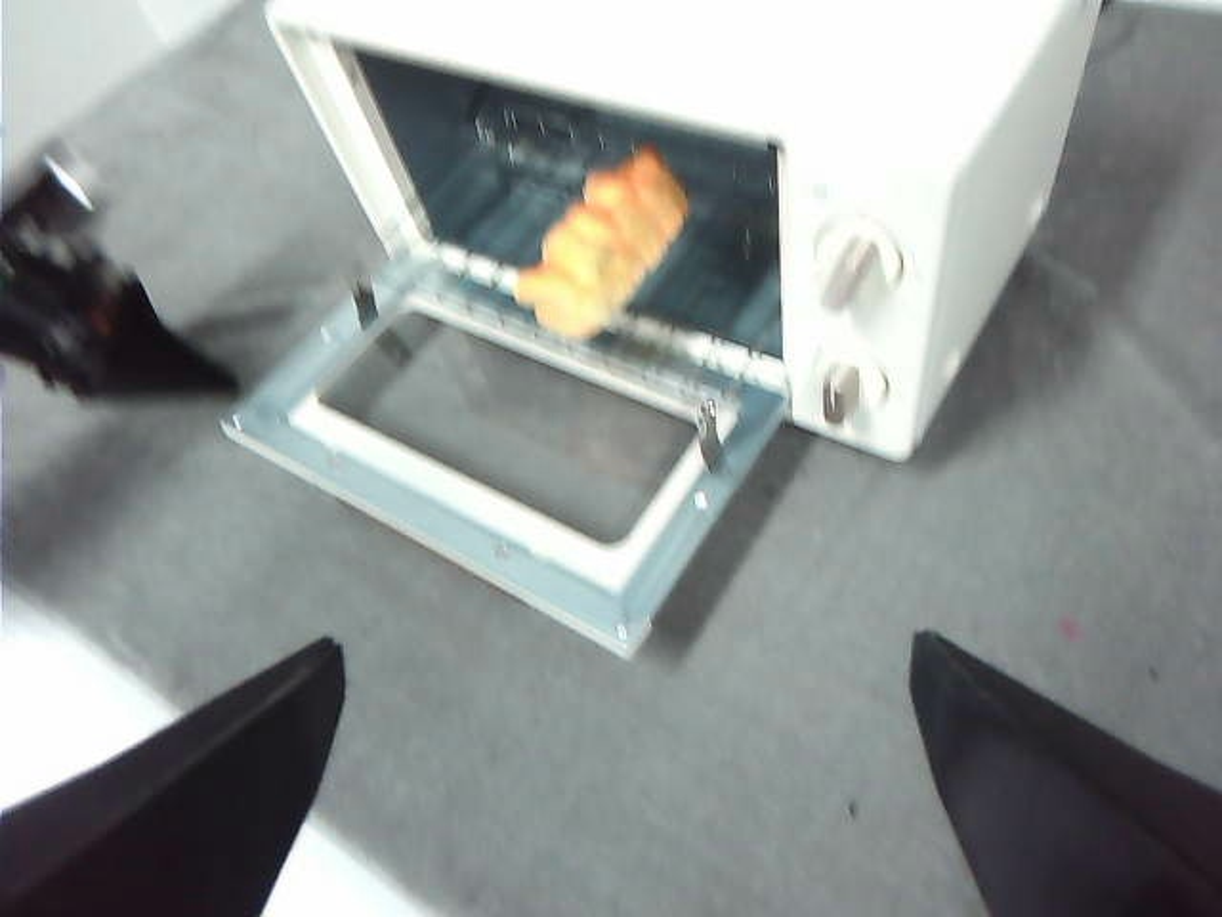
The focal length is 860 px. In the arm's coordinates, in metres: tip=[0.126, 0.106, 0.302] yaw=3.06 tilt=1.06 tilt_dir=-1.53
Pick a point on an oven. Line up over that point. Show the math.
Oven: pixel (917, 115)
Spot straight below the gripper: below the picture
Error right in the picture ~ 0.091 m
Error up in the picture ~ 0.240 m
Picture right, in the arm's axes = (cos(yaw), sin(yaw)) = (cos(3.06), sin(3.06)) = (-0.997, 0.082)
Picture up, in the arm's axes = (-sin(yaw), cos(yaw)) = (-0.082, -0.997)
Move = error right * picture right + error up * picture up = 0.091 * (-0.997, 0.082) + 0.240 * (-0.082, -0.997) = (-0.110, -0.232) m
Target = tip + move = (0.126, 0.106) + (-0.110, -0.232) = (0.016, -0.126) m
Length of the move = sqrt((-0.110)**2 + (-0.232)**2) = 0.257 m
Lined up before moving (within 0.02 m)? 0.257 >= 0.02, so no
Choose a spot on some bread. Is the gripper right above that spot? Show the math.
Bread: pixel (602, 237)
Spot straight below the gripper: below the picture
Error right in the picture ~ -0.044 m
Error up in the picture ~ 0.297 m
Picture right, in the arm's axes = (cos(yaw), sin(yaw)) = (cos(3.06), sin(3.06)) = (-0.997, 0.082)
Picture up, in the arm's axes = (-sin(yaw), cos(yaw)) = (-0.082, -0.997)
Move = error right * picture right + error up * picture up = -0.044 * (-0.997, 0.082) + 0.297 * (-0.082, -0.997) = (0.020, -0.300) m
Target = tip + move = (0.126, 0.106) + (0.020, -0.300) = (0.146, -0.194) m
Length of the move = sqrt(0.020**2 + (-0.300)**2) = 0.301 m
Lined up (within 0.02 m)? 0.301 >= 0.02, so no
